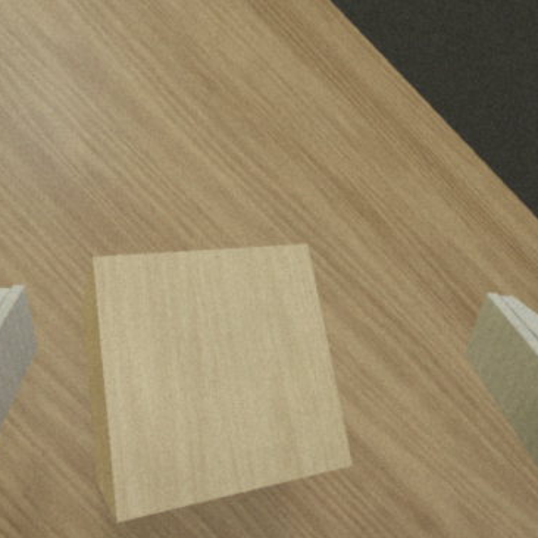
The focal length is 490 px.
Looking at this frame, how far are the fingertips from the block? Tell me briefly.
I'd put it at 1.8 cm.

Is the spot at pixel x=422, y=428 less than 9 cm away from the gripper tips or not?
no

Going 20 cm along the direction the fingers point: short of the spot at pixel x=196, y=183 still?
no

